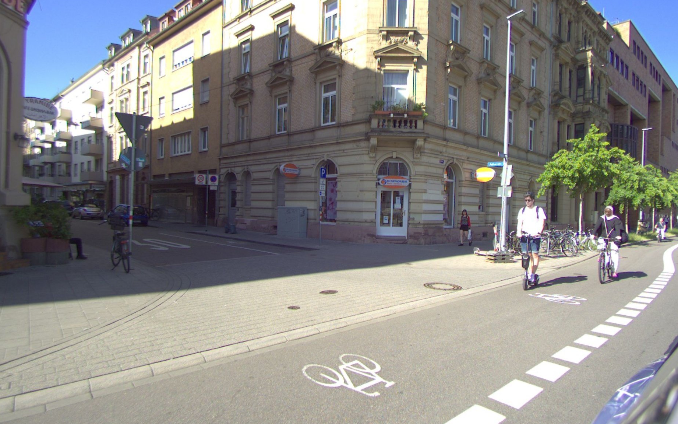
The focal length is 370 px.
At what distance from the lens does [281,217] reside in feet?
61.4

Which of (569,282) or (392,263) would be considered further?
(392,263)

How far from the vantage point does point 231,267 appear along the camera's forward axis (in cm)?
950

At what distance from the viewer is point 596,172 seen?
20.2m

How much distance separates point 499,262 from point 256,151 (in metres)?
14.4

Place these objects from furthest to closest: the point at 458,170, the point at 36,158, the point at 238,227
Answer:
the point at 36,158
the point at 238,227
the point at 458,170

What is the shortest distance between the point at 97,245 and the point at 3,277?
297 inches

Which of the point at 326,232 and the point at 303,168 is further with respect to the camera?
the point at 303,168

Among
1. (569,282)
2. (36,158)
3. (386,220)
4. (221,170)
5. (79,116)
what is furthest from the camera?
(36,158)

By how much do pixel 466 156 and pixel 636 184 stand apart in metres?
16.3

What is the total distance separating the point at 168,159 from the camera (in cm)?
2852

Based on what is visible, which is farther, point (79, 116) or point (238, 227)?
point (79, 116)

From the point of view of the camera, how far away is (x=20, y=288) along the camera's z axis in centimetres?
629

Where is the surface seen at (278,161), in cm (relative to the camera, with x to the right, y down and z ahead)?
(-330, -265, 1980)

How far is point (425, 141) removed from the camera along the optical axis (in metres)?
16.0

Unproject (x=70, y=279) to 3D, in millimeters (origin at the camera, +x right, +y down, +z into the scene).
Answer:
(-5449, 1307, 7390)

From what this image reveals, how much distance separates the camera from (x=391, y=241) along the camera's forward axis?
15923mm

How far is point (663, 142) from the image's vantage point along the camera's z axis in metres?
49.0

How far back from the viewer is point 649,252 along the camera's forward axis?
1654 centimetres

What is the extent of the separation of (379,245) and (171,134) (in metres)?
20.9

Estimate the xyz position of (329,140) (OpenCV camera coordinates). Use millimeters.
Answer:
(-415, -3222, 17123)

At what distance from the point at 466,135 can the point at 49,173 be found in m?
60.9

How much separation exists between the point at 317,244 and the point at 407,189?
184 inches
